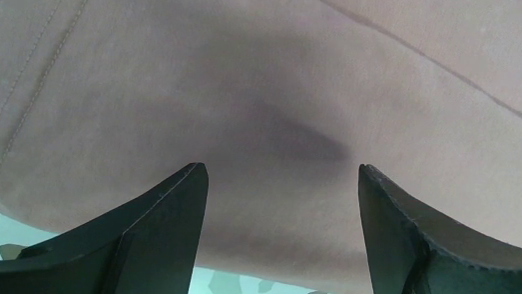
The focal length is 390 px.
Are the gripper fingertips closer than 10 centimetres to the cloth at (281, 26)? yes
